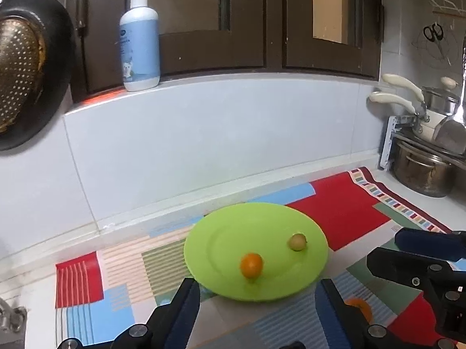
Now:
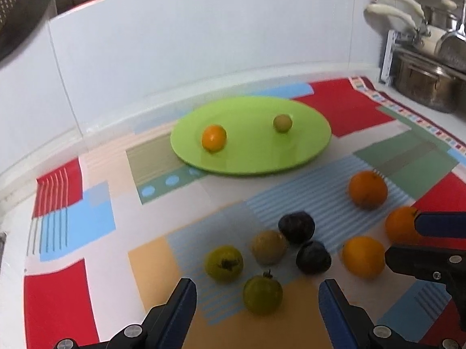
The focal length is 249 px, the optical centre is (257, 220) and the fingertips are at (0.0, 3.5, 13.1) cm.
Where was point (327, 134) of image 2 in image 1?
[324, 255]
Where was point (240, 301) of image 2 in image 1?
out of view
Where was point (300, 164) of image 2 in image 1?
[296, 292]
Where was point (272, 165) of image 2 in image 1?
[274, 294]
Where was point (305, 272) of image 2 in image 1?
out of view
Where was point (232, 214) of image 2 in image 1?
[241, 335]
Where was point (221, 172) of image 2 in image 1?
[227, 296]
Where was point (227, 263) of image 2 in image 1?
out of view
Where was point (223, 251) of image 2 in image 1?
out of view
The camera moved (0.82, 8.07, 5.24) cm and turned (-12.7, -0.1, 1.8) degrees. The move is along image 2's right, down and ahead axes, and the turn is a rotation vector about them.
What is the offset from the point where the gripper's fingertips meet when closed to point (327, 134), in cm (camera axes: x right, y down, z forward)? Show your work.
In image 1: (324, 255)
Lens distortion: too large to triangulate
Depth ~ 30.4 cm
Right of the camera ~ 9.2 cm
Down from the camera ~ -11.3 cm
From the fingertips = (right, down, depth) - fingertips = (9.2, -11.3, 30.4) - (0.0, 3.5, 13.1) = (9.2, -14.8, 17.3) cm
Between the fingers? no
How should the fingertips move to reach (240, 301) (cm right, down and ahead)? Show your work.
In image 1: out of view, so can't triangulate
Depth ~ 18.1 cm
Right of the camera ~ -1.3 cm
Down from the camera ~ 6.1 cm
From the fingertips = (right, down, depth) - fingertips = (-1.3, 6.1, 18.1) - (0.0, 3.5, 13.1) = (-1.3, 2.6, 5.0) cm
Between the fingers? no
